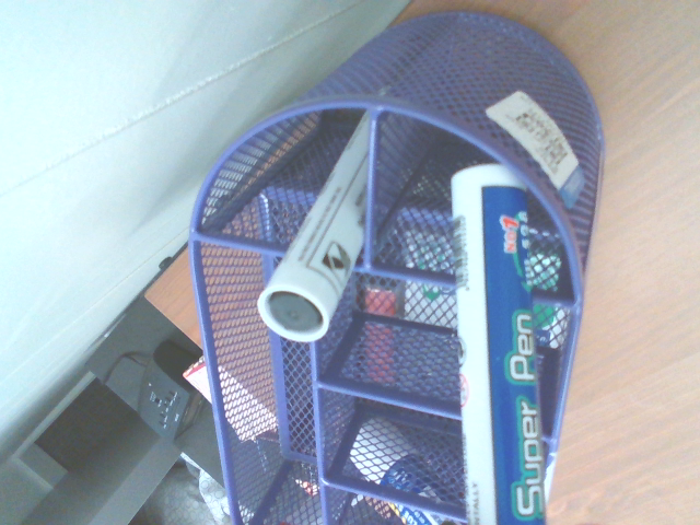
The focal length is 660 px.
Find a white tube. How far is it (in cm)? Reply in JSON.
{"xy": [323, 236], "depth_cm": 15.7}
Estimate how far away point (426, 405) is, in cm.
19.3
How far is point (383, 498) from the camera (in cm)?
22.0
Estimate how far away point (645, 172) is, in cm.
24.1
